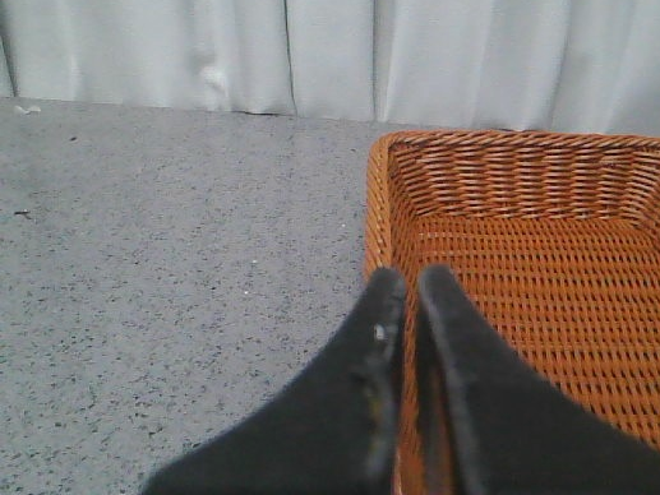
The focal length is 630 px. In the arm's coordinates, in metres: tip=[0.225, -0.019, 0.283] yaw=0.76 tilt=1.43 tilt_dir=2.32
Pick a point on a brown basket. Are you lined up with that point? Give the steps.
Brown basket: pixel (610, 253)
Going straight down, the gripper lands at: (407, 342)
Offset right in the picture: about 0.161 m
Offset up in the picture: about 0.265 m
Picture right, in the arm's axes = (cos(yaw), sin(yaw)) = (cos(0.76), sin(0.76)) = (0.725, 0.689)
Picture up, in the arm's axes = (-sin(yaw), cos(yaw)) = (-0.689, 0.725)
Move = offset right * picture right + offset up * picture up = 0.161 * (0.725, 0.689) + 0.265 * (-0.689, 0.725) = (-0.066, 0.303) m
New position = tip + move = (0.225, -0.019) + (-0.066, 0.303) = (0.159, 0.284) m
Length of the move = sqrt((-0.066)^2 + 0.303^2) = 0.310 m
Lined up (within 0.02 m)? 0.310 >= 0.02, so no
